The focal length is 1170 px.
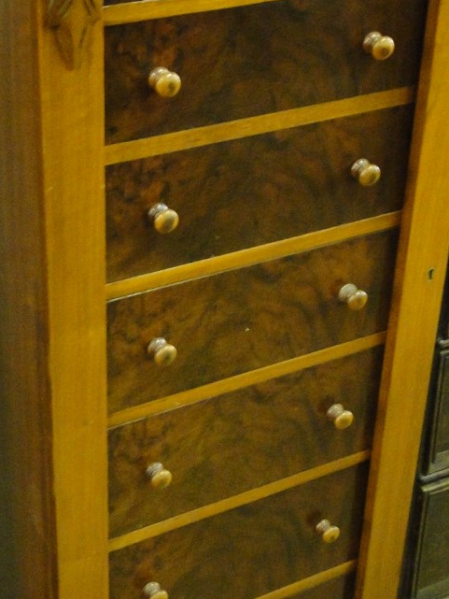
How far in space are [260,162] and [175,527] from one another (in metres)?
0.48

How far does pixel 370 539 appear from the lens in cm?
166

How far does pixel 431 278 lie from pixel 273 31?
0.43 m

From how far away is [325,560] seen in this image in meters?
1.66

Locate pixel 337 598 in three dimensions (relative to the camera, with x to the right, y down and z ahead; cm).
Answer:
(17, 44, 172)

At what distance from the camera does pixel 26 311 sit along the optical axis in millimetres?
1279

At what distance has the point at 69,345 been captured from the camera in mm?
1245

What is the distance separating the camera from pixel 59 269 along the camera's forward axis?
1.20 metres

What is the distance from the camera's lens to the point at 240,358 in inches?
55.2

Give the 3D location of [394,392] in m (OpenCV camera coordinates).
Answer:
(0.22, 0.12, 1.56)

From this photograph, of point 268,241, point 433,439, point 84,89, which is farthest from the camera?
point 433,439

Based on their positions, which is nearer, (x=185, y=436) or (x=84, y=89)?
(x=84, y=89)

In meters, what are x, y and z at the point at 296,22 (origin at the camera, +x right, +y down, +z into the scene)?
(0.08, -0.29, 1.24)

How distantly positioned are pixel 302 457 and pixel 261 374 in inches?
6.8

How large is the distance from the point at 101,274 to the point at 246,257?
7.5 inches

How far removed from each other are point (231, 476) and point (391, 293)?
0.31 m

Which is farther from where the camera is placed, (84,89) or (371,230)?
(371,230)

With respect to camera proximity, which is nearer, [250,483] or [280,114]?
[280,114]

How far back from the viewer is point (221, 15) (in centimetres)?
119

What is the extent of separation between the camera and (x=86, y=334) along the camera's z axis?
1.25m

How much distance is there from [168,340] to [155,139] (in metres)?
0.24

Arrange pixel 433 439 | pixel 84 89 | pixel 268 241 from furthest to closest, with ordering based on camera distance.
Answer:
pixel 433 439, pixel 268 241, pixel 84 89

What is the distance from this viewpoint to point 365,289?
1.47 m
